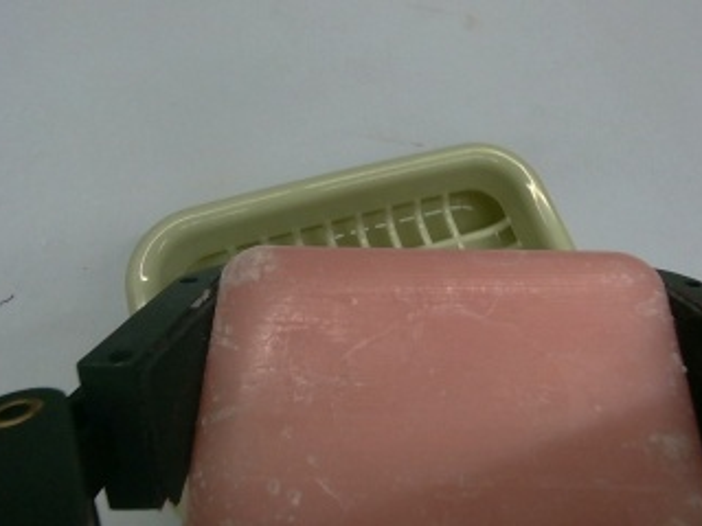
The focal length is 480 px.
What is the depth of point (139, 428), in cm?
6.2
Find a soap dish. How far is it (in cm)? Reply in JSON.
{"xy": [453, 198], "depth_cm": 15.6}
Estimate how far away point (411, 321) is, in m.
0.070
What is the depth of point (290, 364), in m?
0.067
